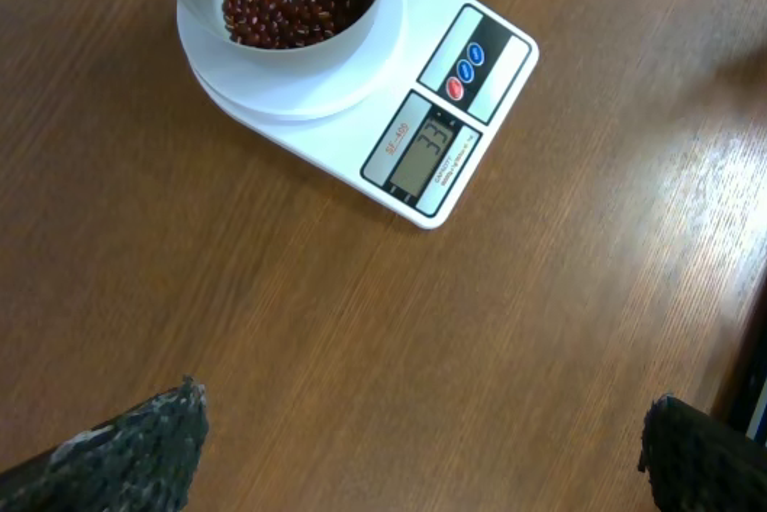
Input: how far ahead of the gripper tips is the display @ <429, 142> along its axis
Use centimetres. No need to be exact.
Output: I'd say 24 cm.
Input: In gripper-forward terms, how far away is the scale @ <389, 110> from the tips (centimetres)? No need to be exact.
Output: I'd say 24 cm.
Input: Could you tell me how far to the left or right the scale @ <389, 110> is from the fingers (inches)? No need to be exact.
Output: Something like 1 in left.
